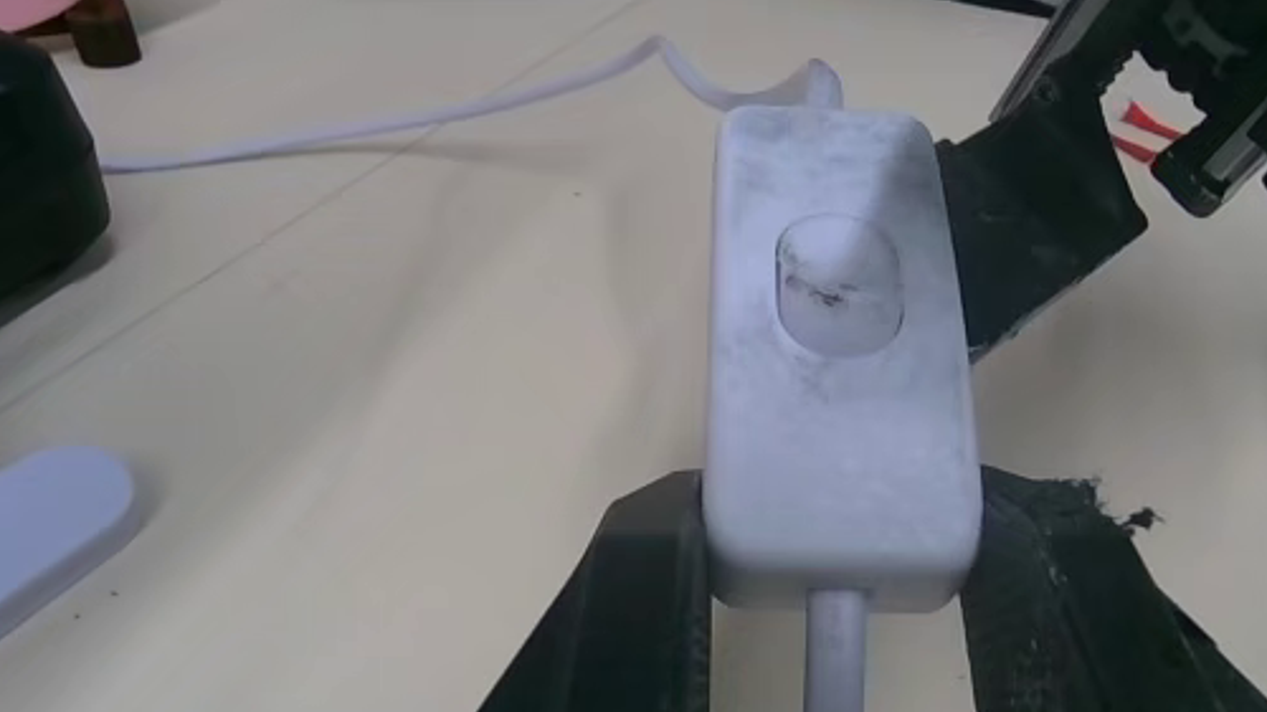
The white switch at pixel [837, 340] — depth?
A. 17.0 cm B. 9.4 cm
B.

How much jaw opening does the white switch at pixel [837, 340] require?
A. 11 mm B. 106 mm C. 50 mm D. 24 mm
D.

